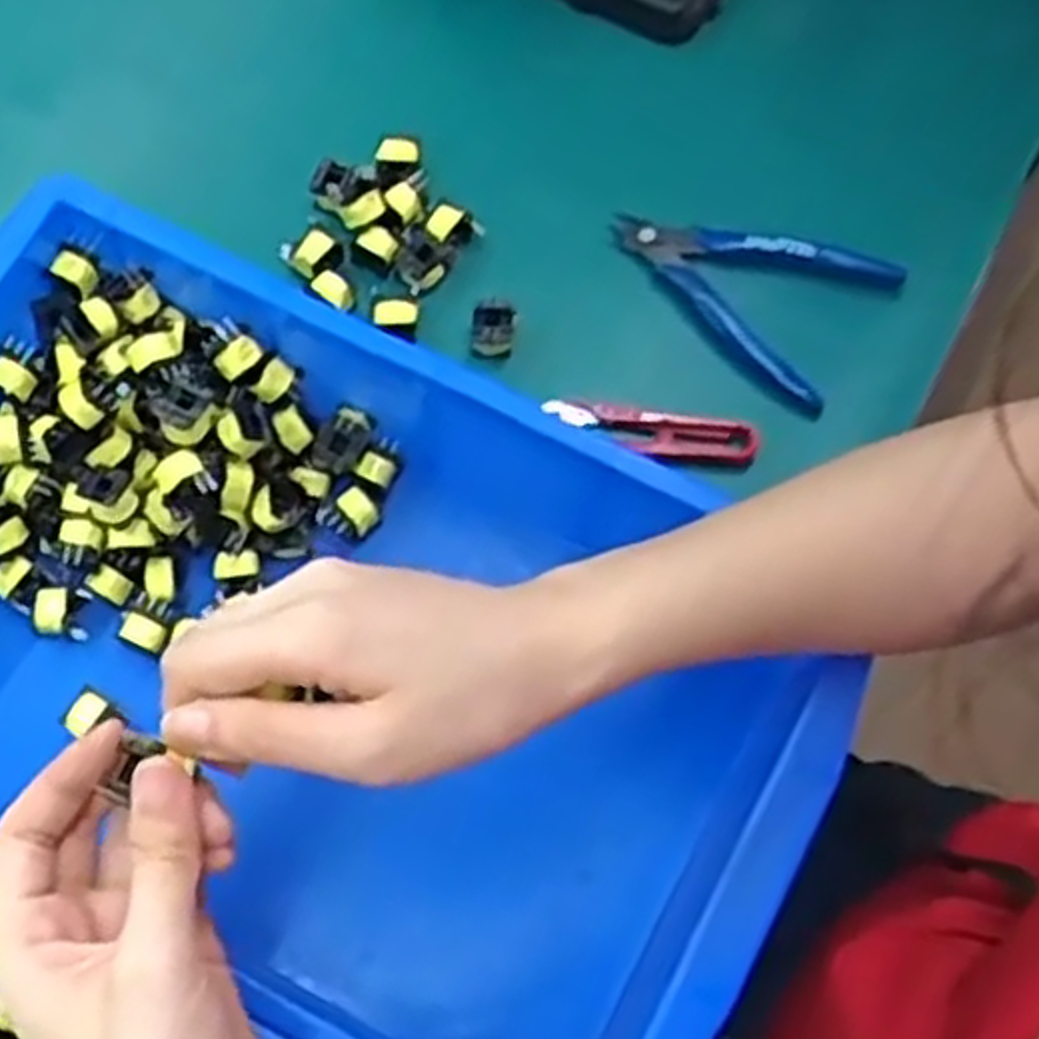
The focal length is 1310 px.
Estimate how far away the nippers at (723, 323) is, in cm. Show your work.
Opposite edges: (613, 225), (906, 277)
True size ≈ 13.3 cm
Size in the image = √((906 - 613)² + (277 - 225)²) = 298 px
Distance = focal length × true size / size in the image = 1310 × 13.3 / 298 = 58.5 cm
